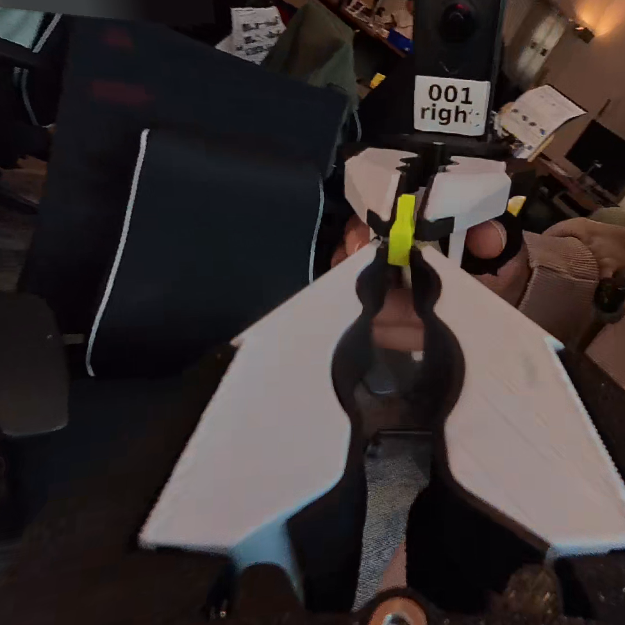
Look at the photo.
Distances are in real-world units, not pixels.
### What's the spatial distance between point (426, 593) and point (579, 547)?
28.1 cm

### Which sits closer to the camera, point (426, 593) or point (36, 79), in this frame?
point (426, 593)

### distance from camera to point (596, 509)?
6.3 cm

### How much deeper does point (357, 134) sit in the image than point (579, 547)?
179.5 cm

